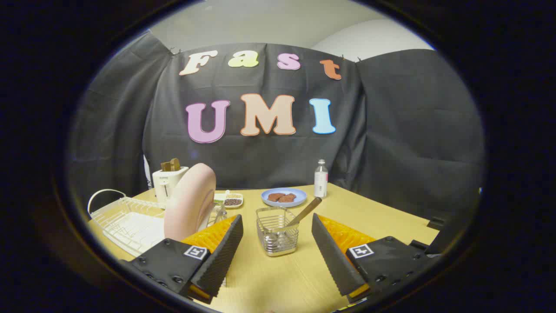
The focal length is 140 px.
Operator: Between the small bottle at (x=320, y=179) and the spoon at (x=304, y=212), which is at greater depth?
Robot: small bottle
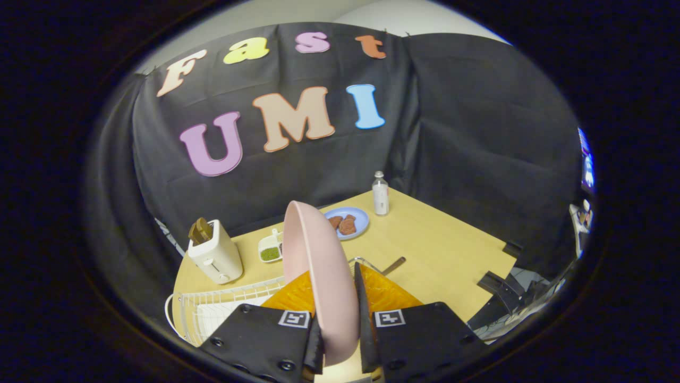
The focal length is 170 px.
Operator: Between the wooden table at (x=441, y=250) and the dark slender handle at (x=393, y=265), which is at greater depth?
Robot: wooden table
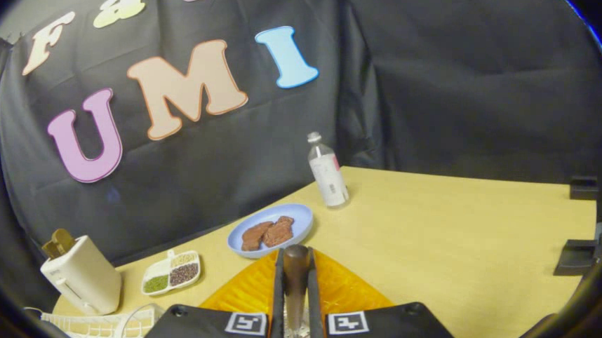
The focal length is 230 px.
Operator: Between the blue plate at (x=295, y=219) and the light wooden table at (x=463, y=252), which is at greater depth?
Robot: blue plate
